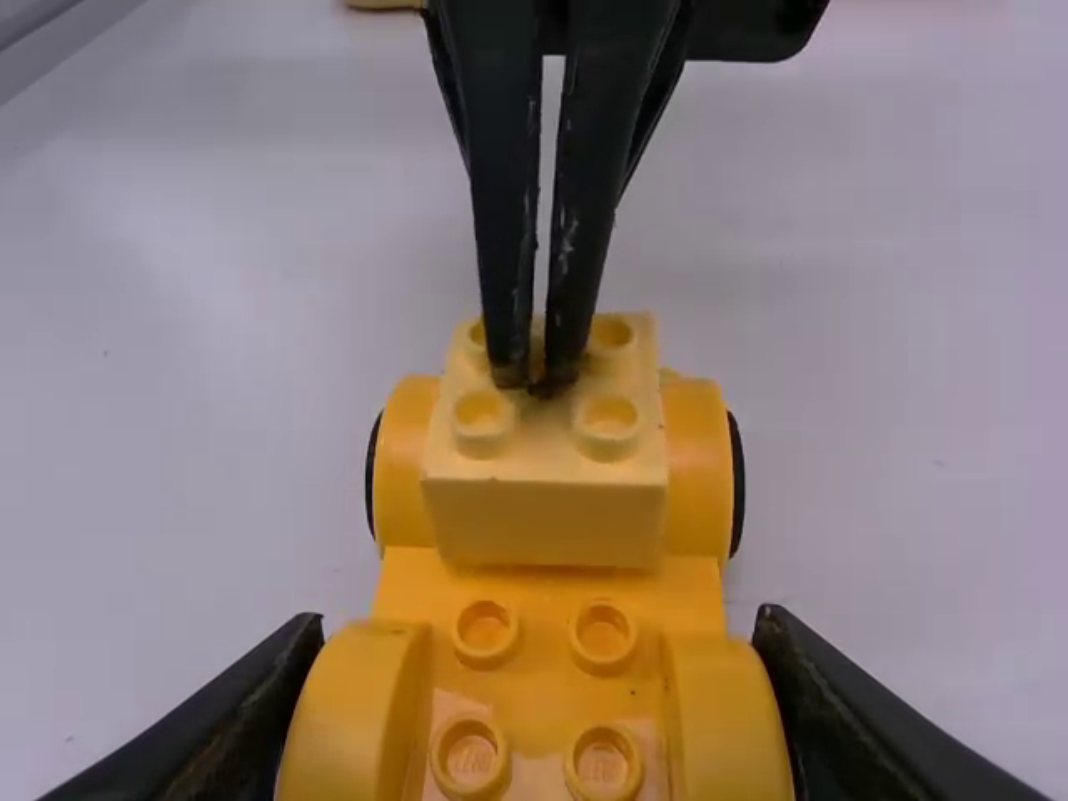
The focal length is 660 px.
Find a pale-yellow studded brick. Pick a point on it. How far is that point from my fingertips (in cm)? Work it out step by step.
Where the fingertips would meet: pixel (540, 648), depth ≈ 9.5 cm
Pale-yellow studded brick: pixel (546, 521), depth ≈ 8.6 cm
Ahead = object depth − fingertip depth = 8.6 − 9.5 = -0.9 cm
Right of the fingertips ≈ 0.1 cm
Down from the fingertips ≈ -2.0 cm
Total distance = √(ahead² + right² + down²) = √((-0.9)² + 0.1² + (-2.0)²) = 2.2 cm
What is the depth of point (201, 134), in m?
0.257
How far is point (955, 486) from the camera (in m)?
0.128
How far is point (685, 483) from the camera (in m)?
0.097
